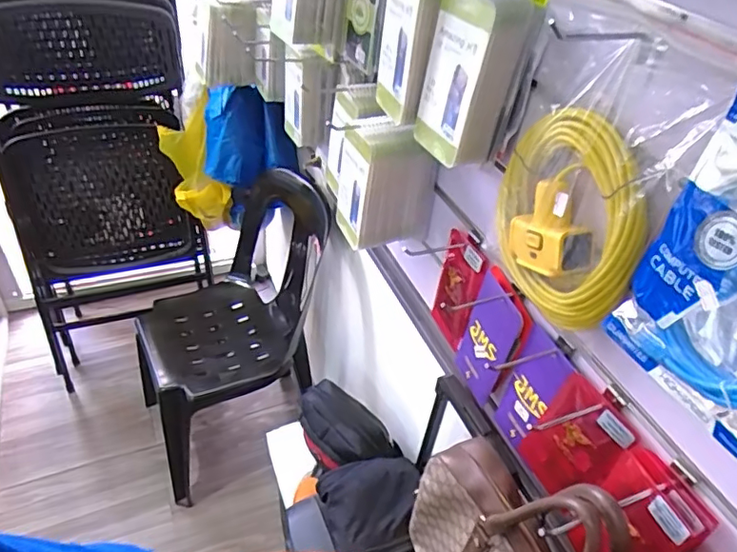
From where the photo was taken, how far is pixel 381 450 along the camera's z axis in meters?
1.03

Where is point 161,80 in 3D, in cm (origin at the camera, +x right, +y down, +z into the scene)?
(-50.0, -47.2, 132.5)

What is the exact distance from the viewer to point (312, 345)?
4.809ft

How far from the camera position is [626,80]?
1.444ft

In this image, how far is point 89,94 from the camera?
1.29 meters

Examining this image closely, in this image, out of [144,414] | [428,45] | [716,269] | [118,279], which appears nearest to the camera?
[716,269]

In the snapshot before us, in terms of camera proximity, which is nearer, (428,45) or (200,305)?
(428,45)

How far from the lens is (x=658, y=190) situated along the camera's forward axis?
42.0 centimetres

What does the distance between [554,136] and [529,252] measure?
11.3 centimetres

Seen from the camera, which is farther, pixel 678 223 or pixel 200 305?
pixel 200 305

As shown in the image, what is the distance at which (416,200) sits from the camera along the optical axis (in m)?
0.77

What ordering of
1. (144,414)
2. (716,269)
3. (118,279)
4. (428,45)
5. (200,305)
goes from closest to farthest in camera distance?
(716,269) < (428,45) < (200,305) < (144,414) < (118,279)

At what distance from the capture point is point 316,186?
1.29m

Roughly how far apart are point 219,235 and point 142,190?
47.4cm

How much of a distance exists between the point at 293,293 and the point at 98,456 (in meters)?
0.70

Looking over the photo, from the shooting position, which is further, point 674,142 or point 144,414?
point 144,414

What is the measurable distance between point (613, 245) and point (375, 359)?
34.72 inches

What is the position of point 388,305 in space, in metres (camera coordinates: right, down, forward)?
(0.045, 0.067, 1.259)

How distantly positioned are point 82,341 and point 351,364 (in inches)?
36.40

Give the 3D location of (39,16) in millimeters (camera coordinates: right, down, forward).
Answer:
(-647, -511, 1080)

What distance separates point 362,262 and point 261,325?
0.35 metres

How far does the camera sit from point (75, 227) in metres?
1.41

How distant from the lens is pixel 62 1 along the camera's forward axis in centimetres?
108.6
